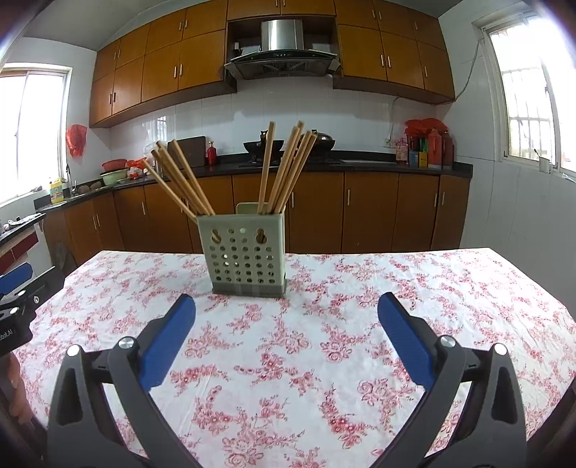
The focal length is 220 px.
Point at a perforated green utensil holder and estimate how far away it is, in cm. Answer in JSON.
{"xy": [243, 246], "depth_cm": 32.0}
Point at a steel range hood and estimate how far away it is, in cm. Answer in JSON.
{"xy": [283, 55], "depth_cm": 120.2}
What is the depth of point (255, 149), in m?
1.54
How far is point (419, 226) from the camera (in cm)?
150.1
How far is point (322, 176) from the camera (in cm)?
139.9
